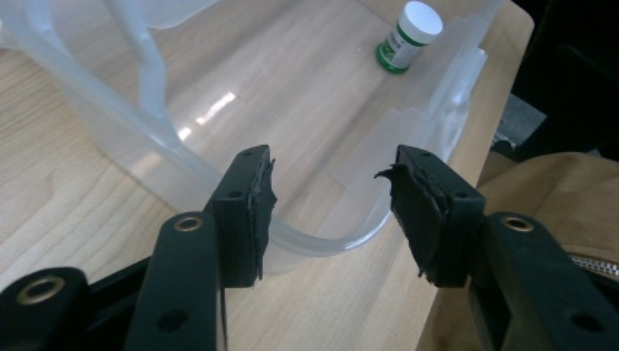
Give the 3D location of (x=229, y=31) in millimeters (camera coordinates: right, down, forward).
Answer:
(-72, -130, 285)

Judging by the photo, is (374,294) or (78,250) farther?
(374,294)

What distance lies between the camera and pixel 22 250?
0.574 feet

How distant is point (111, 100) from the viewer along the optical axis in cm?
11.8

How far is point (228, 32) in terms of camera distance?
283 millimetres

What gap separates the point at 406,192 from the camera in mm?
99

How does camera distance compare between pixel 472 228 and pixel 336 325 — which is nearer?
pixel 472 228

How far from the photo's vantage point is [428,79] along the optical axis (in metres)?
0.339

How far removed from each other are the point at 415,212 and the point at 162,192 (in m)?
0.164

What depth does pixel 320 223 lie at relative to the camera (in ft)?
0.770

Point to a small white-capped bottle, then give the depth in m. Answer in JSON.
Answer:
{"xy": [409, 34], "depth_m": 0.287}

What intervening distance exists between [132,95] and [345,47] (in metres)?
0.202

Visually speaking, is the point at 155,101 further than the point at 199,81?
No

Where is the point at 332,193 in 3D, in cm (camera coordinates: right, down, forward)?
(1.8, 1.4, 24.8)

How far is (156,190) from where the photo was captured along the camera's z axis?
20.3 centimetres

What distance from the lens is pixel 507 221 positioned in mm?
73

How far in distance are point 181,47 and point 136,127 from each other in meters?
0.171

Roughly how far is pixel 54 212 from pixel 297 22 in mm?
258
